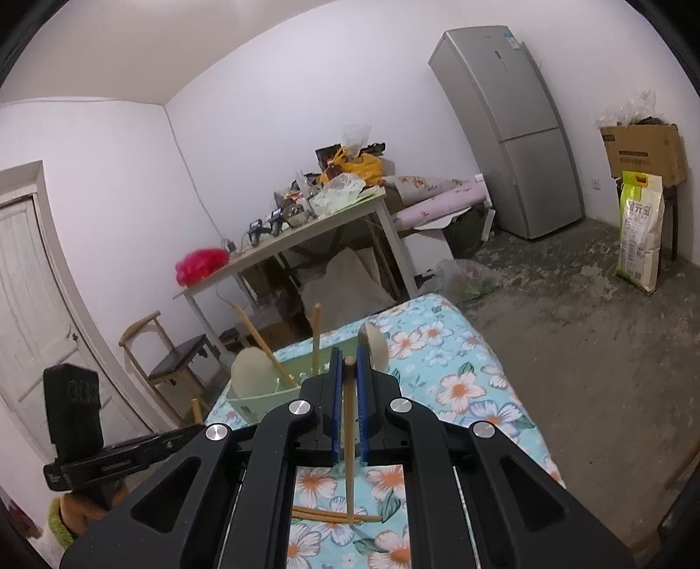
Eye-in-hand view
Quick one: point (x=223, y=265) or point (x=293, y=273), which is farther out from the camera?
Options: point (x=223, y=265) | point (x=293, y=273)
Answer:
point (x=293, y=273)
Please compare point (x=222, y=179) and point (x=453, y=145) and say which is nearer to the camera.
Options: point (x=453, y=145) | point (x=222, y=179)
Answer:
point (x=453, y=145)
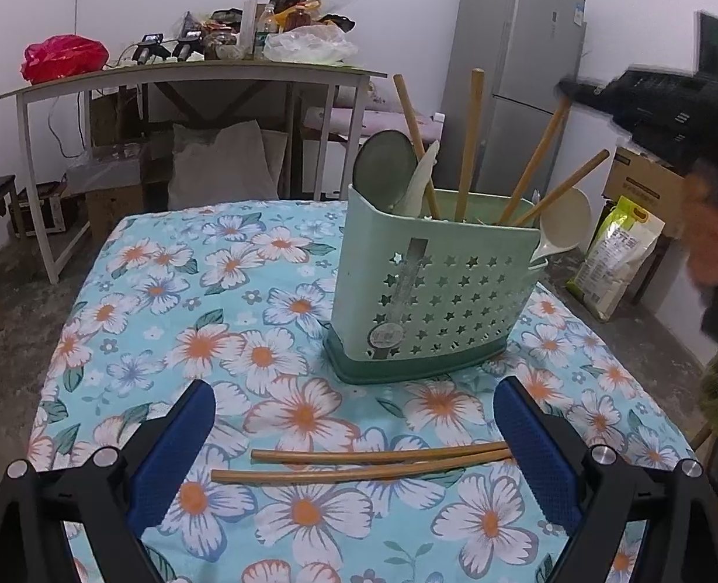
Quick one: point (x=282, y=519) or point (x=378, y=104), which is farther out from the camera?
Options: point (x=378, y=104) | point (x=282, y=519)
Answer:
point (x=378, y=104)
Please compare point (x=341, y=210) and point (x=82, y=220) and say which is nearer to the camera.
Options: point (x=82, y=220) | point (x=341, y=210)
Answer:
point (x=341, y=210)
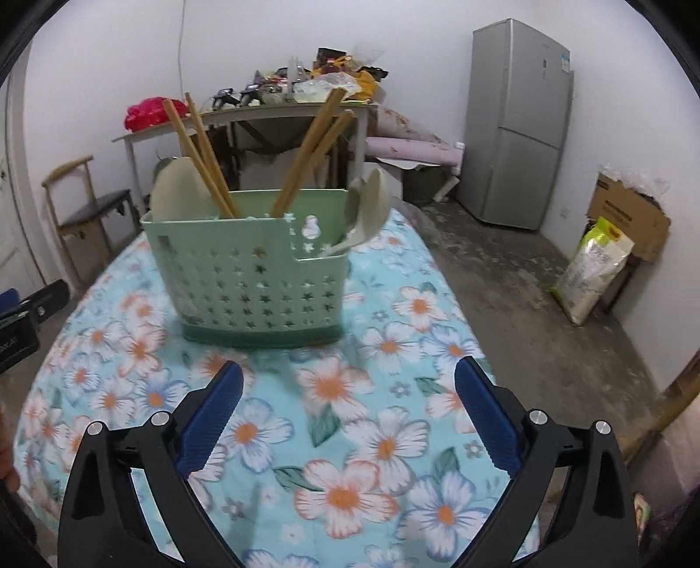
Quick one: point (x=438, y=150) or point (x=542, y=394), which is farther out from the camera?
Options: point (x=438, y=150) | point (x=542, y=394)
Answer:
point (x=438, y=150)
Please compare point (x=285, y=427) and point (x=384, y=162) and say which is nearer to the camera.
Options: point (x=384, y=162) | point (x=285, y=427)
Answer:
point (x=285, y=427)
